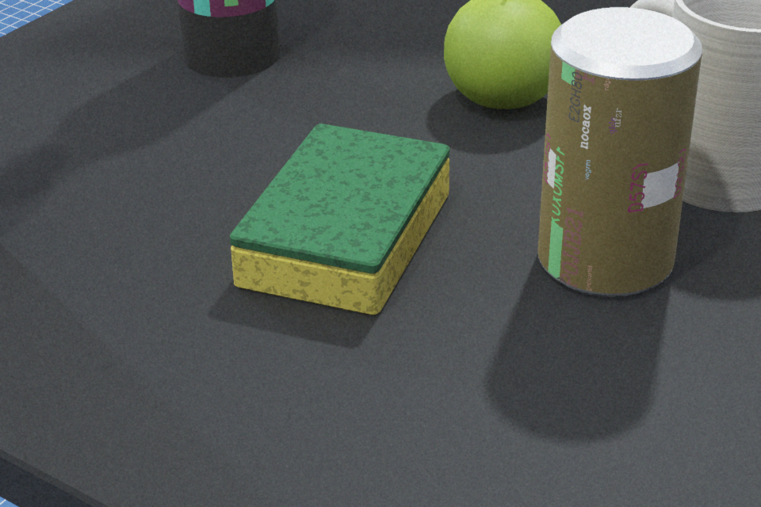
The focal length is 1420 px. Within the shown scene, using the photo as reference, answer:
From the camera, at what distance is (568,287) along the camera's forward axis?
0.677 metres

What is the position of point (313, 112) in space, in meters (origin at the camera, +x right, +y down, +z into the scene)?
(-0.039, -0.082, 0.822)

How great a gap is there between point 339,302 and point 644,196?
0.485 ft

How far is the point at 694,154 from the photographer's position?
2.364ft

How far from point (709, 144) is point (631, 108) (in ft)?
0.391

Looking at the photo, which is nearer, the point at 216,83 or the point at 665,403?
the point at 665,403

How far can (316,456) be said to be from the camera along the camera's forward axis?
1.911 ft

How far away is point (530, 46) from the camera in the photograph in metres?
0.781

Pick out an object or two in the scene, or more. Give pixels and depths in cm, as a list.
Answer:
- mug [723, 102]: 69.7 cm

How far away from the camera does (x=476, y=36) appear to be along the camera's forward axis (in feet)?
2.572

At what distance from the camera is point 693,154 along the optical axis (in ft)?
2.367

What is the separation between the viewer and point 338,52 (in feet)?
2.902

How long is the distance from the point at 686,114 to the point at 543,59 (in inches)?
6.84

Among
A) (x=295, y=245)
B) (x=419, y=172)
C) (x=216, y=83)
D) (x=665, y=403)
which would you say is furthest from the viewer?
(x=216, y=83)

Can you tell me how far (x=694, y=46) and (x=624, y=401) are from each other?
0.515ft

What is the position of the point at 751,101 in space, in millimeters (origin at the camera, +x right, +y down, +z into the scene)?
(181, -75, 693)

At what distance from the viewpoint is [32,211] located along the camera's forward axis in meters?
0.737

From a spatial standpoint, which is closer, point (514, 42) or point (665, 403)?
point (665, 403)
